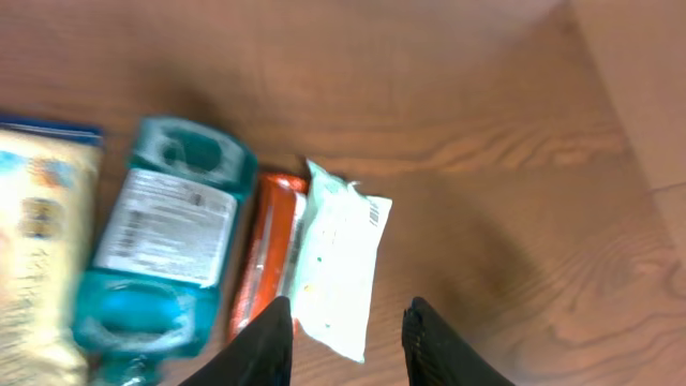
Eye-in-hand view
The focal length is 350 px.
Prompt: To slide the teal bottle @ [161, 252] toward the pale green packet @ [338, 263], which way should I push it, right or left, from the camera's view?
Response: Right.

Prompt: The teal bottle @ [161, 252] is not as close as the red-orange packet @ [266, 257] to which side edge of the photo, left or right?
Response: Right.

